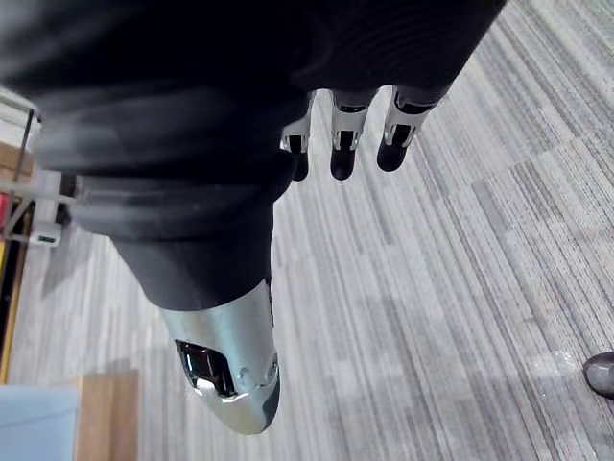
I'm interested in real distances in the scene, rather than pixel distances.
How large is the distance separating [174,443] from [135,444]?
0.788 feet

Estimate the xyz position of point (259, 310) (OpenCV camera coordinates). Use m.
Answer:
(-0.009, 0.016, 0.065)

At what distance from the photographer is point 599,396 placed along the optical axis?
42.0 centimetres

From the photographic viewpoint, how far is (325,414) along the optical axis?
2.154 feet

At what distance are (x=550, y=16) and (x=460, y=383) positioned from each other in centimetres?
75.0

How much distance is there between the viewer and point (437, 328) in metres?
0.566

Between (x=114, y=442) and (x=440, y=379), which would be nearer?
(x=440, y=379)

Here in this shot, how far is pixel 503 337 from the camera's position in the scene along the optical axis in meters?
0.506

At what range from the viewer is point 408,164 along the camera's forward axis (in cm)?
68.2

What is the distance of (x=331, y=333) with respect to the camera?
2.280 ft

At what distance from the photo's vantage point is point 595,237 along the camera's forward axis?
47.3 centimetres

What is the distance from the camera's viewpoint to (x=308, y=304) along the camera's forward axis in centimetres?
75.3

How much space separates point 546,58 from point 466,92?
0.482ft

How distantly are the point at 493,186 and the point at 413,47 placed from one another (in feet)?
2.062

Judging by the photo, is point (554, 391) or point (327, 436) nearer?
point (554, 391)

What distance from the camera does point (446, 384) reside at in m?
0.536

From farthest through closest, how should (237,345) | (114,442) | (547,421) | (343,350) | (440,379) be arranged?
1. (114,442)
2. (343,350)
3. (440,379)
4. (547,421)
5. (237,345)

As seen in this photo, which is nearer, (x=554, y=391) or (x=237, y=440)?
(x=554, y=391)

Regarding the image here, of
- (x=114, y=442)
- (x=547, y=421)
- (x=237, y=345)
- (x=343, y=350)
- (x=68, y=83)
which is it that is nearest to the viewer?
(x=68, y=83)

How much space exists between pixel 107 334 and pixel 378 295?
1.326 meters

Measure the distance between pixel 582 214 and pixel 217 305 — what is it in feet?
2.159

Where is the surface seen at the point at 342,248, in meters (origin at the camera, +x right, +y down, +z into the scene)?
(0.110, 0.019, 0.732)

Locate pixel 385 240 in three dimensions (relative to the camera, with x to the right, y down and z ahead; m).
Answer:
(0.198, -0.001, 0.671)
